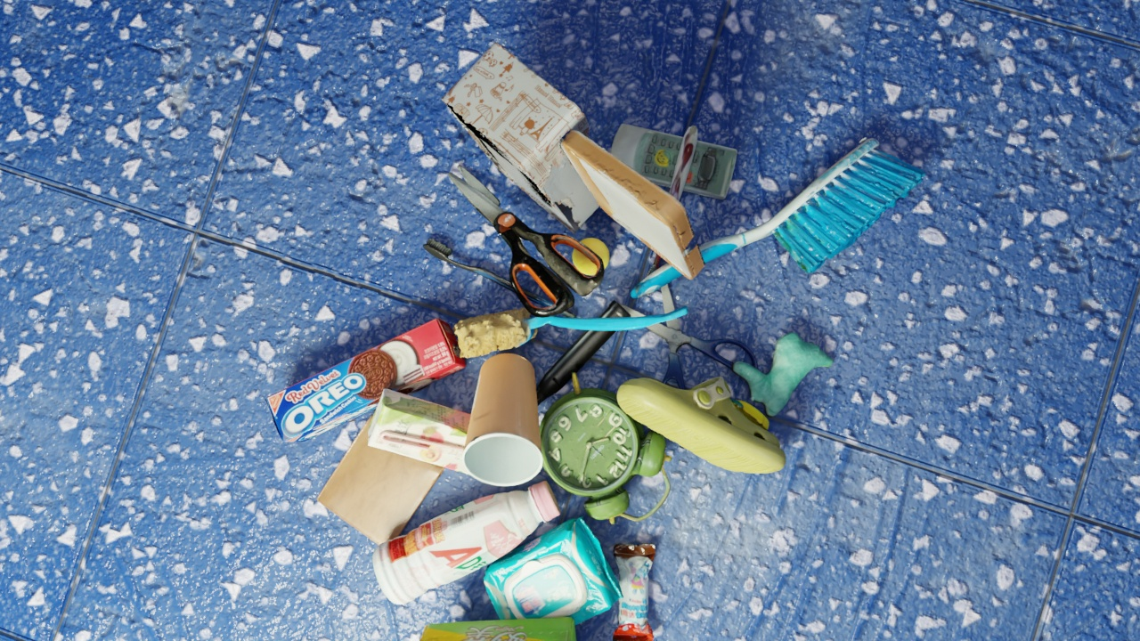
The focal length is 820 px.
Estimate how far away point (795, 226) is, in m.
0.83
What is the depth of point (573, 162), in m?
0.75
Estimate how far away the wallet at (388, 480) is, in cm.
89.4
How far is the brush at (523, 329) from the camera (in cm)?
84.8
